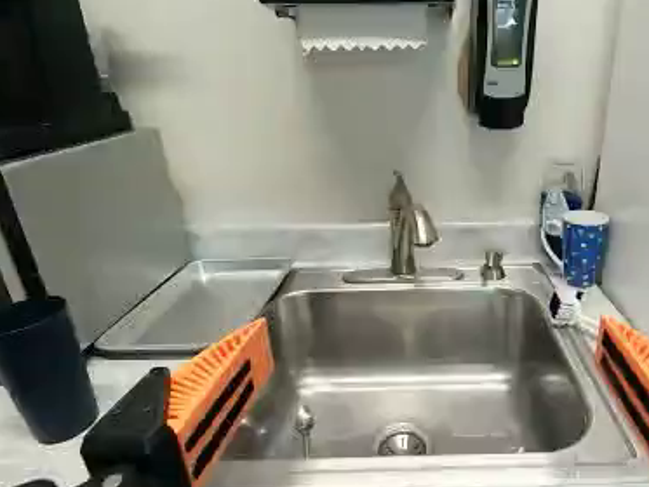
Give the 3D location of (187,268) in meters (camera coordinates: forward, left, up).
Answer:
(1.009, 0.288, -0.055)

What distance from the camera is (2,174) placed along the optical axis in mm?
620

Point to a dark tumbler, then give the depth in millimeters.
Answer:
(40, 366), 572 millimeters

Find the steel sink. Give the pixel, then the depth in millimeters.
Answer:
(416, 373), 870 millimeters

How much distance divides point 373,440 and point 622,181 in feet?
2.188

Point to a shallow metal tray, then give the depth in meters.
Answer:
(197, 310), 0.869 meters

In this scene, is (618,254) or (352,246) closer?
(618,254)

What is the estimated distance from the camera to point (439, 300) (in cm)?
83.3

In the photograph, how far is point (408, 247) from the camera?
0.838m

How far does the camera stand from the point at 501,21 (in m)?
0.671

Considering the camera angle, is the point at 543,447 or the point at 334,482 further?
the point at 543,447

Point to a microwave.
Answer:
[119,228]

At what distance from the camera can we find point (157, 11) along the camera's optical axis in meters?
0.895

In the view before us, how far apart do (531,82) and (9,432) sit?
37.46 inches

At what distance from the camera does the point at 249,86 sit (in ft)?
2.998

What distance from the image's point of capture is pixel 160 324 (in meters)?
0.835

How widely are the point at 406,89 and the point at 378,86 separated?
0.058 metres

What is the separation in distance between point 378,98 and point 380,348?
529mm

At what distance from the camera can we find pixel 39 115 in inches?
28.97

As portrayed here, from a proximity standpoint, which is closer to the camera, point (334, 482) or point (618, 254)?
point (334, 482)

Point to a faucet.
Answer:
[408, 228]

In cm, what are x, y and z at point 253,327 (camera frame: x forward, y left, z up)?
(18.2, 2.8, -3.4)

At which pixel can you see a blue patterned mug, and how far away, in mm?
(583, 251), 708 mm
